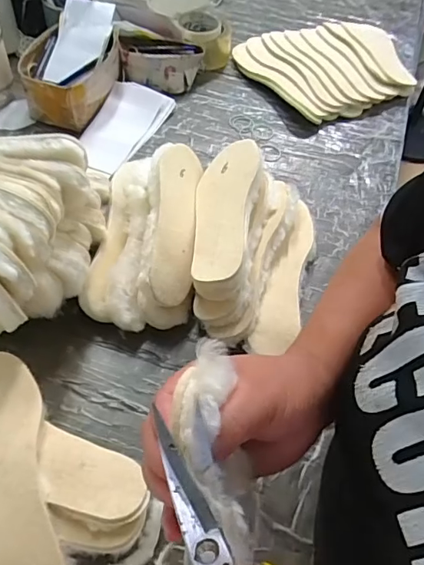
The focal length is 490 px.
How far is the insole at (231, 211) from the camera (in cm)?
65.0
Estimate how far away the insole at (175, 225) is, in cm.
65.2
